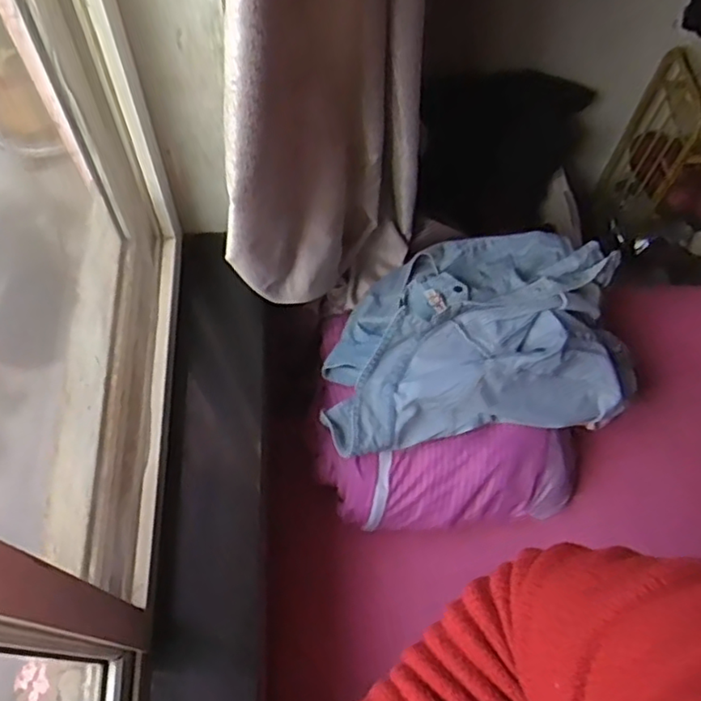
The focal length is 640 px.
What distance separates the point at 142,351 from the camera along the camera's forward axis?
3.292 feet

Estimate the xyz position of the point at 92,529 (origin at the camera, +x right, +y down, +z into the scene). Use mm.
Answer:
(-363, 252, 832)

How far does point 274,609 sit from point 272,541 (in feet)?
0.427

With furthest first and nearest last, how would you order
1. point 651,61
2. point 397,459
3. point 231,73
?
point 651,61 > point 397,459 > point 231,73

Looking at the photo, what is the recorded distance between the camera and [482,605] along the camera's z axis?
34.8 centimetres

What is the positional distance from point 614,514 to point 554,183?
2.745 feet

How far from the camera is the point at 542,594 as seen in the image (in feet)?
1.053

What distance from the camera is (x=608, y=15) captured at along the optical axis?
5.029 ft

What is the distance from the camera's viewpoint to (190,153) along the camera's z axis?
3.359 ft

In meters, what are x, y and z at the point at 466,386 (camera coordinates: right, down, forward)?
(0.191, 0.069, 1.103)

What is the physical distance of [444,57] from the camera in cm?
158.1

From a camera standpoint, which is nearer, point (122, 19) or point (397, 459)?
point (122, 19)

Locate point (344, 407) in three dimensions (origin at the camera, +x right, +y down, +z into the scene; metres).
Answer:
(-0.015, 0.107, 1.124)

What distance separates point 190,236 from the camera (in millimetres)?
1158

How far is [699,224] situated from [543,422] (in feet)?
3.208

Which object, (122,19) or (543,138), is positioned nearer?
(122,19)

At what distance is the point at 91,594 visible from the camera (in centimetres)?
58.3

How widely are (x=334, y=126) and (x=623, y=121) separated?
3.700ft

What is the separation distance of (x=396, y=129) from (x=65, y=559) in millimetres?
814

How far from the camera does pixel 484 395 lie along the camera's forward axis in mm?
1105

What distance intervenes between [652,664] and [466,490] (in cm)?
91.8

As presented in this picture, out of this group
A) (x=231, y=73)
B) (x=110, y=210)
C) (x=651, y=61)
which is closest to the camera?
(x=231, y=73)

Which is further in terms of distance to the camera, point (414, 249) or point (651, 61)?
point (651, 61)
